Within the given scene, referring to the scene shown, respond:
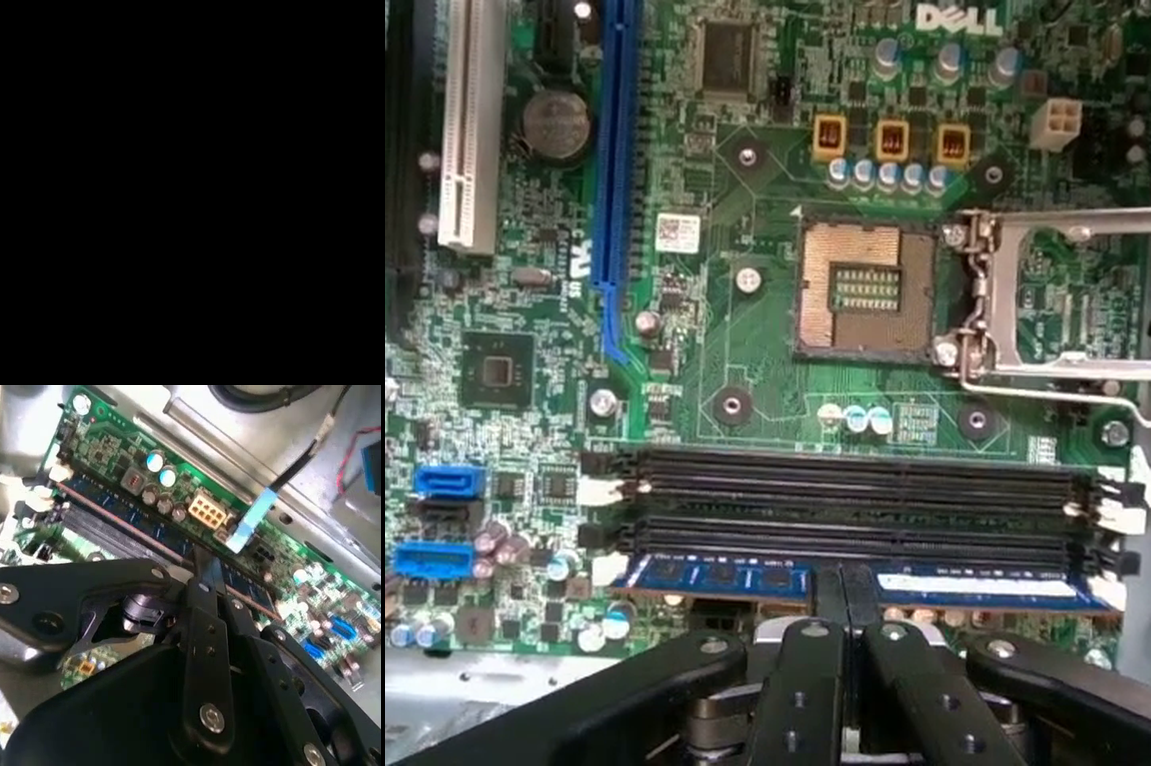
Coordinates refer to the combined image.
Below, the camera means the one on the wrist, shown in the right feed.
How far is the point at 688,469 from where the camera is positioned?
0.614ft

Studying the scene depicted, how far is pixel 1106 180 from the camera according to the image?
18.6 cm

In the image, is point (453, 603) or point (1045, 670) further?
point (453, 603)

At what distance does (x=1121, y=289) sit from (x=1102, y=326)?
0.013 m

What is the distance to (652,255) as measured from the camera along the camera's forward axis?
19.2 cm

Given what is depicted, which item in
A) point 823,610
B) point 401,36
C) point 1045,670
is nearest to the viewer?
point 1045,670

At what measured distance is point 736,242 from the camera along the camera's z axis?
19.1 centimetres

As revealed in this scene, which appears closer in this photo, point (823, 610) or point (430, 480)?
point (823, 610)

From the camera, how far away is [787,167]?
190mm

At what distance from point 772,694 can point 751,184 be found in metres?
0.145

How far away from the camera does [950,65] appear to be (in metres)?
0.180

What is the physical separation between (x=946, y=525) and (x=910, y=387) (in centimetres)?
4.3

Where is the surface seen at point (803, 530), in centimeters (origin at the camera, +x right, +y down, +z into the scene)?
(1.1, 4.4, 18.7)

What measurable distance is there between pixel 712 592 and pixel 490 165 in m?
0.137

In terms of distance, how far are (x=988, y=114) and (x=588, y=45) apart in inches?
4.76

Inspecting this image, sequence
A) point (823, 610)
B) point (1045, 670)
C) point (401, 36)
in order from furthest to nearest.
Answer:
point (401, 36), point (823, 610), point (1045, 670)

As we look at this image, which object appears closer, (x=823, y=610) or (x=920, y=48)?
(x=823, y=610)

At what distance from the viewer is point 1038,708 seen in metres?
0.095

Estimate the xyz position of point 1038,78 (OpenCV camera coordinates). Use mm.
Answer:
(80, -90, 183)

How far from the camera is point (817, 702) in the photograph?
0.087m

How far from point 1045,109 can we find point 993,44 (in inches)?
1.10

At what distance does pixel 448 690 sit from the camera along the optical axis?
8.03 inches

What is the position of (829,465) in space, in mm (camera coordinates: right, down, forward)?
(18, 24, 186)
